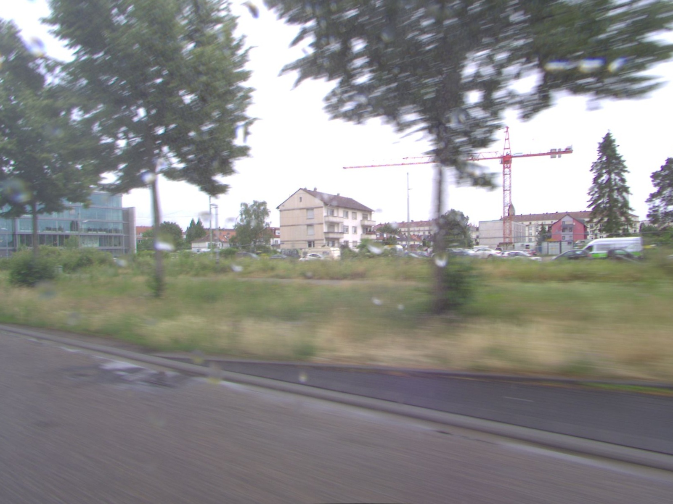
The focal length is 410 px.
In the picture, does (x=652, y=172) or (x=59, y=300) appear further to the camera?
(x=652, y=172)

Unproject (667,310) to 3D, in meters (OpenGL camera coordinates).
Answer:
(6.17, -1.05, -7.34)

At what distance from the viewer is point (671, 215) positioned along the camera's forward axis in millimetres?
60226

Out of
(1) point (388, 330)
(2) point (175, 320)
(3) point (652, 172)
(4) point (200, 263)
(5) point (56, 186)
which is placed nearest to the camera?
(1) point (388, 330)

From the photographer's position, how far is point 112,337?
821 cm

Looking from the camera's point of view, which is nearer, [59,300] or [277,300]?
[277,300]

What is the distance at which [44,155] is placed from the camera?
725 inches

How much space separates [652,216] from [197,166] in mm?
71953

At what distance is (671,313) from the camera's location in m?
6.81

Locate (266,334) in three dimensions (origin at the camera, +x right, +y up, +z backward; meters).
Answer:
(-1.22, -1.40, -7.37)

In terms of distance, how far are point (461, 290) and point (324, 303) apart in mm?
4025

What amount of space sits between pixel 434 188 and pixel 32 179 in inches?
784

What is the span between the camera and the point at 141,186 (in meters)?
13.8

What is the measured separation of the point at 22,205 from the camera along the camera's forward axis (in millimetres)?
20470

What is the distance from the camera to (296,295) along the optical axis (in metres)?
12.6

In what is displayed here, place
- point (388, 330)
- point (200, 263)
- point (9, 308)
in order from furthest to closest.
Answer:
point (200, 263), point (9, 308), point (388, 330)

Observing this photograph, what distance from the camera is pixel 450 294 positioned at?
8003mm

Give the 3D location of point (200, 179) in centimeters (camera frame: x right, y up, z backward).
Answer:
(-445, 231, -1391)

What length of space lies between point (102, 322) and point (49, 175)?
1495cm

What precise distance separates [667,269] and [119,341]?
1777 cm

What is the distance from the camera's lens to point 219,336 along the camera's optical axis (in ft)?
23.4

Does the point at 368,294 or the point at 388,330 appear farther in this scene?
the point at 368,294

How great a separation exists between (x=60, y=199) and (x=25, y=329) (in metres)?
13.1
